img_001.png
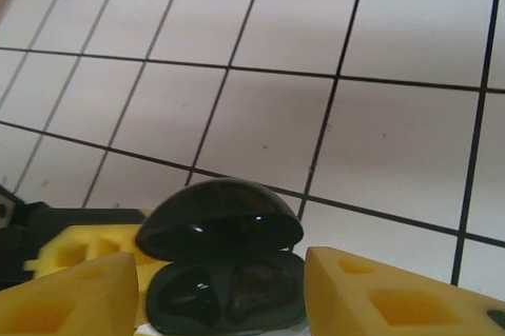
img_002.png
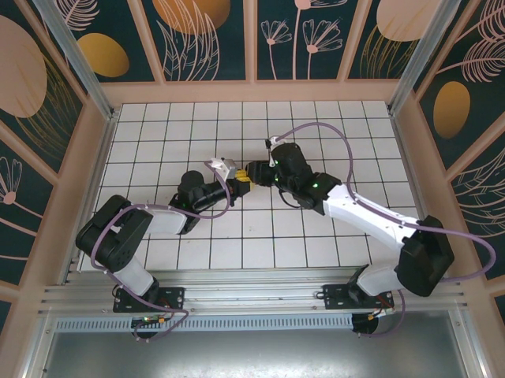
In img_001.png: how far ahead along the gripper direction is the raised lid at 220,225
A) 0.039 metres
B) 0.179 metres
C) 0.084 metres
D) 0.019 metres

D

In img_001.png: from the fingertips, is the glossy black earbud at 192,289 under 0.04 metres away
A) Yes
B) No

A

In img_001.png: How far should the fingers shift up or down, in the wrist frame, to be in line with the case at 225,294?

0.017 metres down

